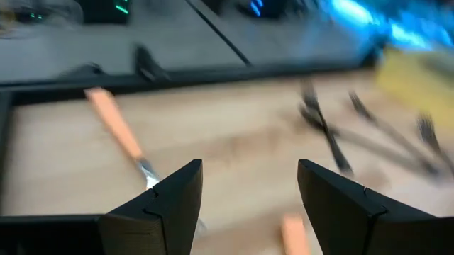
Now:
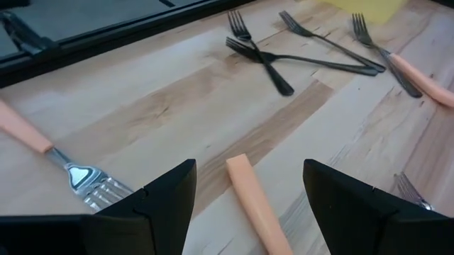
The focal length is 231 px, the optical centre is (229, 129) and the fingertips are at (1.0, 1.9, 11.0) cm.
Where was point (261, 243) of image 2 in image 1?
out of view
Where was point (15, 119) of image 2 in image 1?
[122, 123]
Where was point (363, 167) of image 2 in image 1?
out of view
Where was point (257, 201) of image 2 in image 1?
out of view
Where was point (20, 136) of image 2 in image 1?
[121, 138]
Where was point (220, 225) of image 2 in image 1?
out of view
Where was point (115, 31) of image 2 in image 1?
[209, 74]
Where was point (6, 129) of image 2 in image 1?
[113, 129]
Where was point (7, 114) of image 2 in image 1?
[117, 117]
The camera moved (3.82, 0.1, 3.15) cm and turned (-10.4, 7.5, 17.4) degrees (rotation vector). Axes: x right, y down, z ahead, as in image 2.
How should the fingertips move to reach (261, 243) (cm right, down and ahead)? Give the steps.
Match in image 1: out of view, so can't triangulate
Estimated depth ≈ 16.3 cm
Right of the camera = (x - centre x) × depth / focal length = (261 - 229) × 16.3 / 231 = 2.3 cm
Down from the camera = (y - centre y) × depth / focal length = (243 - 129) × 16.3 / 231 = 8.0 cm
Offset = (right, down, depth) - fingertips = (2.3, 8.0, 16.3) - (1.0, 1.9, 11.0) = (1.3, 6.1, 5.3) cm
Between the fingers? no
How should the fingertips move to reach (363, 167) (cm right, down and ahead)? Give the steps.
Match in image 1: out of view, so can't triangulate
Estimated depth ≈ 21.2 cm
Right of the camera ≈ 12.5 cm
Down from the camera ≈ 3.5 cm
Offset = (right, down, depth) - fingertips = (12.5, 3.5, 21.2) - (1.0, 1.9, 11.0) = (11.5, 1.6, 10.2) cm
Between the fingers? no
